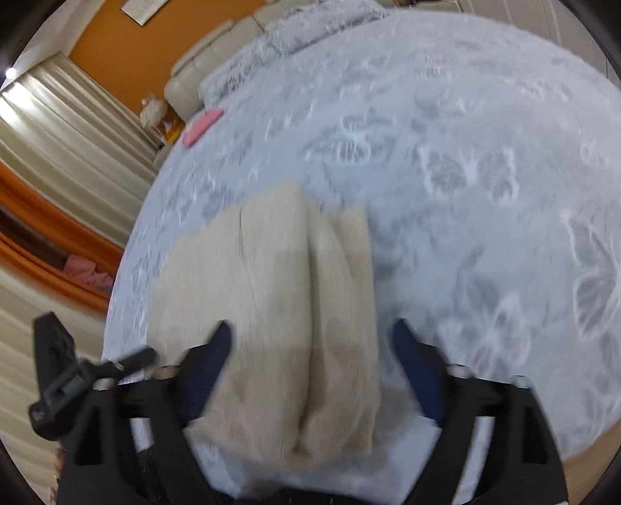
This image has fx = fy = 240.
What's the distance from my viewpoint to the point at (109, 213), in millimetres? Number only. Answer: 1184
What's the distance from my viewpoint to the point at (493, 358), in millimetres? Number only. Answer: 118
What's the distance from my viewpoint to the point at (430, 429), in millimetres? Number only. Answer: 118
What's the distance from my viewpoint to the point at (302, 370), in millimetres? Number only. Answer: 143
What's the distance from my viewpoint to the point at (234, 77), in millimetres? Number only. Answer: 1037
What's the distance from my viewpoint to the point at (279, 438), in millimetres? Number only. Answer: 124
